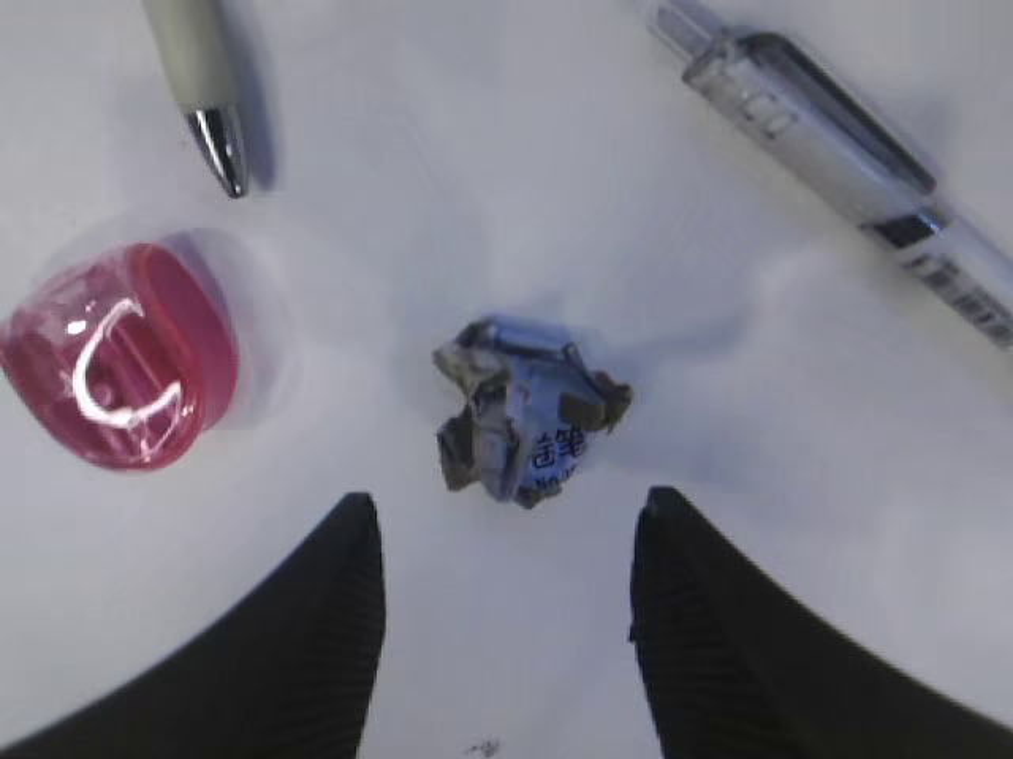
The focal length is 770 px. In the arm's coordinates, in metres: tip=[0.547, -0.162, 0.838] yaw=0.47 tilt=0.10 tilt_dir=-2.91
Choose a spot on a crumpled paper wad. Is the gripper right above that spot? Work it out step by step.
Crumpled paper wad: pixel (526, 411)
Where the gripper would land: (510, 450)
Gap right in the image ≈ 0.003 m
Gap up in the image ≈ 0.004 m
Image right, in the arm's axes = (cos(yaw), sin(yaw)) = (cos(0.47), sin(0.47)) = (0.892, 0.453)
Image up, in the arm's axes = (-sin(yaw), cos(yaw)) = (-0.453, 0.892)
Move = gap right × image right + gap up × image up = 0.003 × (0.892, 0.453) + 0.004 × (-0.453, 0.892) = (0.001, 0.005) m
New position = tip + move = (0.547, -0.162) + (0.001, 0.005) = (0.548, -0.157) m
Distance to move = √(0.001² + 0.005²) = 0.005 m
Lined up (within 0.02 m)? 0.005 < 0.02, so yes
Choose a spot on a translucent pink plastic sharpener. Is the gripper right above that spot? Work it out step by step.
Translucent pink plastic sharpener: pixel (119, 372)
Where the gripper would land: (510, 450)
Gap right in the image ≈ -0.076 m
Gap up in the image ≈ 0.008 m
Image right, in the arm's axes = (cos(yaw), sin(yaw)) = (cos(0.47), sin(0.47)) = (0.892, 0.453)
Image up, in the arm's axes = (-sin(yaw), cos(yaw)) = (-0.453, 0.892)
Move = gap right × image right + gap up × image up = -0.076 × (0.892, 0.453) + 0.008 × (-0.453, 0.892) = (-0.071, -0.027) m
New position = tip + move = (0.547, -0.162) + (-0.071, -0.027) = (0.476, -0.189) m
Distance to move = √((-0.071)² + (-0.027)²) = 0.076 m
Lined up (within 0.02 m)? 0.076 ≥ 0.02, so no
